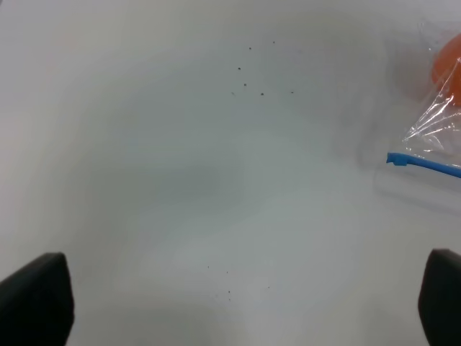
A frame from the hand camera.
Prompt: how much do we shift the wrist sideways to center the fingers on the blue zipper strip located at (422, 164)
[mm] No need to be exact.
Response: 179 to the right

Prompt: Could you estimate how far the blue zipper strip located at (422, 164) is from the camera (mm)? No need to be exact. Digits only.
Response: 424

